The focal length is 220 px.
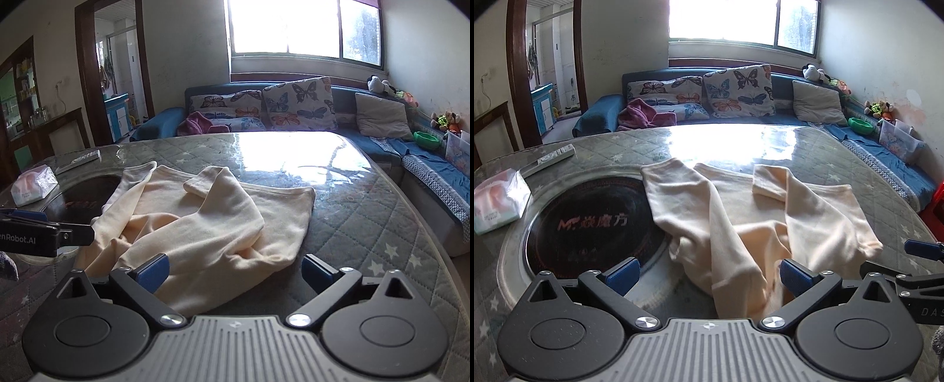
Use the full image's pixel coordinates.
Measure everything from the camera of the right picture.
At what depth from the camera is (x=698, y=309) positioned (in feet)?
0.622

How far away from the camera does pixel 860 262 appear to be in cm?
20.2

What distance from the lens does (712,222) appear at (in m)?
0.223

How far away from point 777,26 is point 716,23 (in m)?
0.822

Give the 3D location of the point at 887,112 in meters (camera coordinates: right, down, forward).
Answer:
(1.742, -0.922, 1.467)

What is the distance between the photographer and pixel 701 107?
159.7cm

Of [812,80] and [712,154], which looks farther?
[812,80]

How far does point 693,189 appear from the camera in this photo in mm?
305

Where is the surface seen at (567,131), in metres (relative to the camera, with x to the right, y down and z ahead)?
(-1.914, -1.002, 2.341)

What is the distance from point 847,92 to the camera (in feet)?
6.171

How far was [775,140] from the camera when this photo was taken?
0.499 m

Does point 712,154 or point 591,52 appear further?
point 591,52

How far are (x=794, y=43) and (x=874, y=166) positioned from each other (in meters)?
2.168

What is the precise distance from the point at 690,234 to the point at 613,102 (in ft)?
4.741

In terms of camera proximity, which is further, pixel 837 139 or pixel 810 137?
pixel 837 139

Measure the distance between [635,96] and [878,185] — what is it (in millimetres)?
1679

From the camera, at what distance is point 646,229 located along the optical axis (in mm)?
269
